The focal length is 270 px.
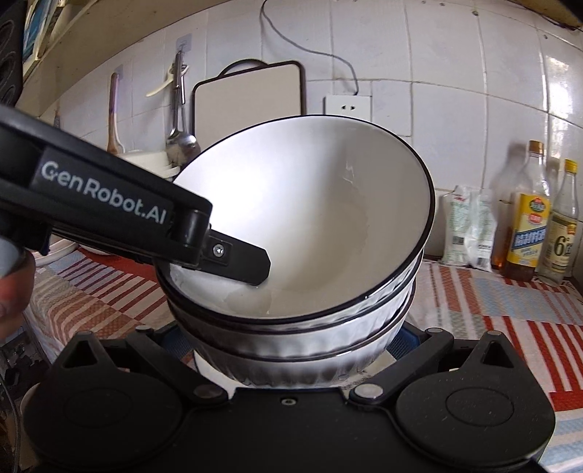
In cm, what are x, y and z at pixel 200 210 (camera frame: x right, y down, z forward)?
(-3.0, -1.4, 8.8)

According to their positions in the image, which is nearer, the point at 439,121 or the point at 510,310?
the point at 510,310

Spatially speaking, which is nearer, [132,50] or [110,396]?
[110,396]

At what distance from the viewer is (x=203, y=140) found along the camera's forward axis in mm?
573

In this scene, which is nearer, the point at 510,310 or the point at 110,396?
the point at 110,396

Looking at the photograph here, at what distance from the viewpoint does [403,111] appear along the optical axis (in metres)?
0.412

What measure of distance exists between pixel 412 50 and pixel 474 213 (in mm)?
322

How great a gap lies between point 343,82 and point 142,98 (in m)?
0.570

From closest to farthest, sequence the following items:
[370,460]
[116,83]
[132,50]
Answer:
[370,460]
[132,50]
[116,83]

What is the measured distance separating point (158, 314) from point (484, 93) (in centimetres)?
69.2

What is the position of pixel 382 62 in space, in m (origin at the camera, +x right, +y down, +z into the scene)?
(0.172, -0.345, 0.380)

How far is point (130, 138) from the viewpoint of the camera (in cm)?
69.0

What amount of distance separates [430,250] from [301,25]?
52.7 cm

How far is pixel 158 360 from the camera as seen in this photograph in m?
0.067

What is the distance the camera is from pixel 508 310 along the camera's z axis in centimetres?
30.2

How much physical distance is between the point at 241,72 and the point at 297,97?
5.77 inches

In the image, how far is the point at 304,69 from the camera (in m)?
0.439

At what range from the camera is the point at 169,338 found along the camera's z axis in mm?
95

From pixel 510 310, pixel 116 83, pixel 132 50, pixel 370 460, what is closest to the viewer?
pixel 370 460

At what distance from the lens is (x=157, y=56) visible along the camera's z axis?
0.530m

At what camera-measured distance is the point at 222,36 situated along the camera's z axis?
0.455 meters

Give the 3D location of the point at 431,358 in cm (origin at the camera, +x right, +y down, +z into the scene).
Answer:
(4.2, 3.1, 6.7)

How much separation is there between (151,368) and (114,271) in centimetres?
59.1
